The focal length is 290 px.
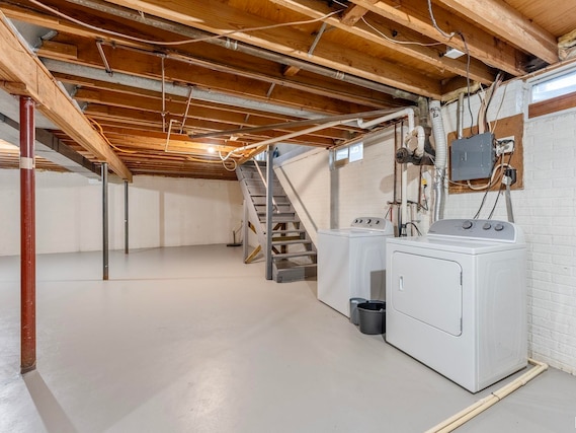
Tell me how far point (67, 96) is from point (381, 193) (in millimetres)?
3439

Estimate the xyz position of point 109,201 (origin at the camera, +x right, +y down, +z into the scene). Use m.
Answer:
(-4.64, -0.40, 7.80)

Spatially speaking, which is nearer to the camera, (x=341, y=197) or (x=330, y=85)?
(x=330, y=85)

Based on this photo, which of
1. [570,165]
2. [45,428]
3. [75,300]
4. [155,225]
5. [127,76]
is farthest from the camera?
[155,225]

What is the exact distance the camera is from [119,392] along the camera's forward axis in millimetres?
1850

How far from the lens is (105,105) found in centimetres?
333

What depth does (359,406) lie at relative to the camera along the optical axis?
5.48ft

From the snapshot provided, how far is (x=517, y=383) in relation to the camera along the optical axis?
5.98ft

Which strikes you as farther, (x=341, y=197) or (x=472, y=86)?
(x=341, y=197)

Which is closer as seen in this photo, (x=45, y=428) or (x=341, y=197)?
(x=45, y=428)

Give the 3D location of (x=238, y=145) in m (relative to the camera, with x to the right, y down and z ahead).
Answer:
(-0.85, -1.23, 5.08)

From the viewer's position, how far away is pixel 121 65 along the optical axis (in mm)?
2300

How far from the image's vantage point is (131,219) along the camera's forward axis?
804 centimetres

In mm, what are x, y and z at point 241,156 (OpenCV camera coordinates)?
(-933, -1221, 5963)

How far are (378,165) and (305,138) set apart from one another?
125cm

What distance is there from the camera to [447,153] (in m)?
2.78

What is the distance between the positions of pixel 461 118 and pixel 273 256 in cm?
310

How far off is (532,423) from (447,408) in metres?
0.42

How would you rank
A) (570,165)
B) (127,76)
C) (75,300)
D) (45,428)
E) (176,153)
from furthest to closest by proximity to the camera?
(176,153)
(75,300)
(127,76)
(570,165)
(45,428)

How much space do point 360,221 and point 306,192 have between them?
215cm

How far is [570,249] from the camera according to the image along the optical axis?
1941mm

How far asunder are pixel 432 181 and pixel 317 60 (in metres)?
1.69

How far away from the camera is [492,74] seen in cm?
238
